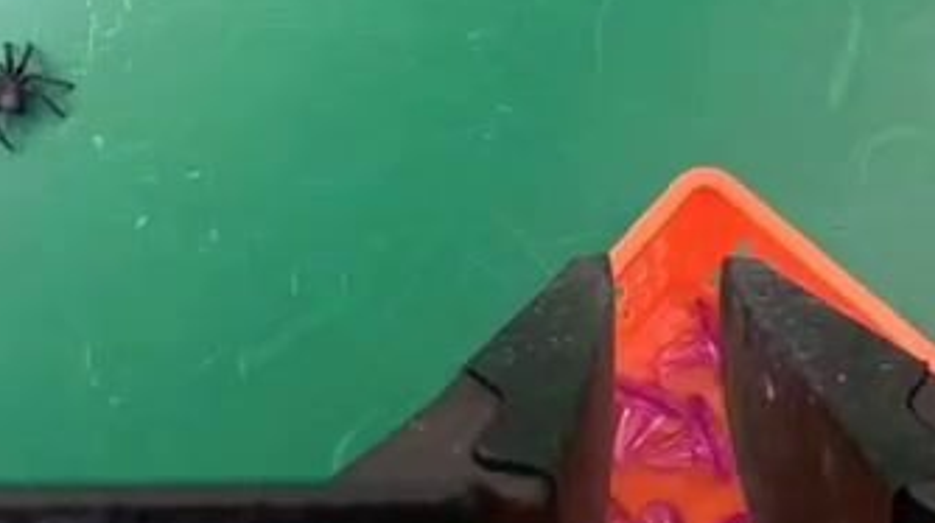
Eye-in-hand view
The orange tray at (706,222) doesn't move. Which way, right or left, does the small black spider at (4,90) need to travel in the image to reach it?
right
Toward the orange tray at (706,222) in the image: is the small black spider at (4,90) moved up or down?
down
